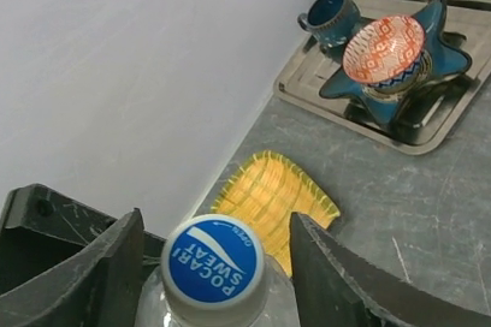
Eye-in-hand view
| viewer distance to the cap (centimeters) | 12.9 |
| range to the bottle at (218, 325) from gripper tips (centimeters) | 3.2 |
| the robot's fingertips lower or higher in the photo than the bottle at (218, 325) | higher |
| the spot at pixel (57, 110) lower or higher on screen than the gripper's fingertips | higher |
